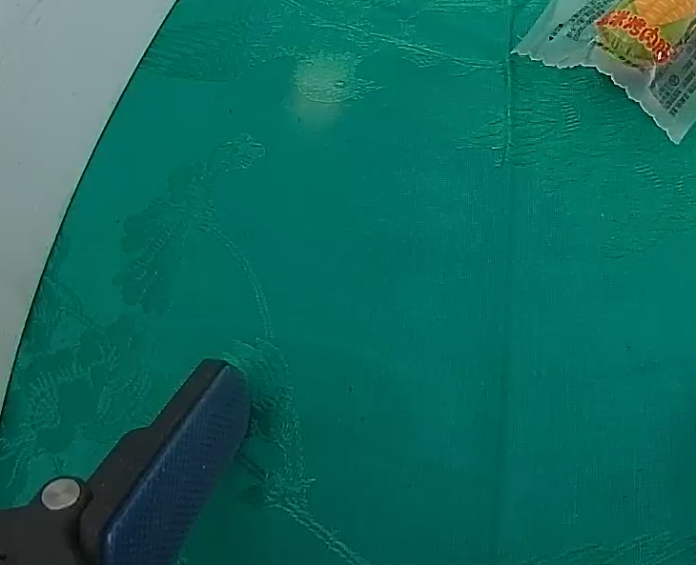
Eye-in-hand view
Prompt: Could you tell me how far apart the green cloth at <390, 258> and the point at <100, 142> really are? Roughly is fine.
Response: roughly 106 mm

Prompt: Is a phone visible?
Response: no

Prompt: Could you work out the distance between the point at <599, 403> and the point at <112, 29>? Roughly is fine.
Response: roughly 178 mm

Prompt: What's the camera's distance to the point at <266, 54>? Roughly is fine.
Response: roughly 176 mm

